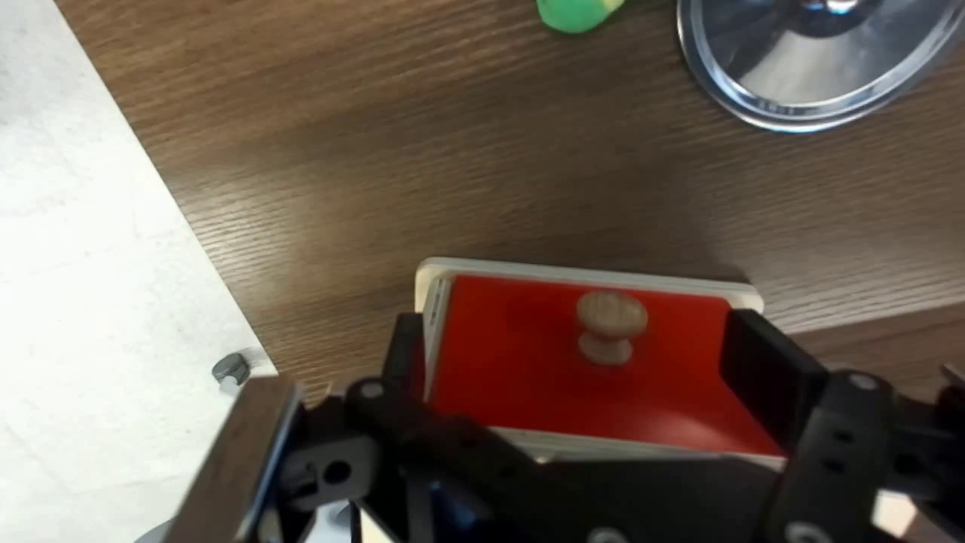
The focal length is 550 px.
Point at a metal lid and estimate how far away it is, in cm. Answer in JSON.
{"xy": [814, 65], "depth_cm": 19.1}
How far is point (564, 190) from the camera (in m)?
0.23
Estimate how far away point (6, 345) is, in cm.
123.0
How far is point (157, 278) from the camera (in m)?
1.10
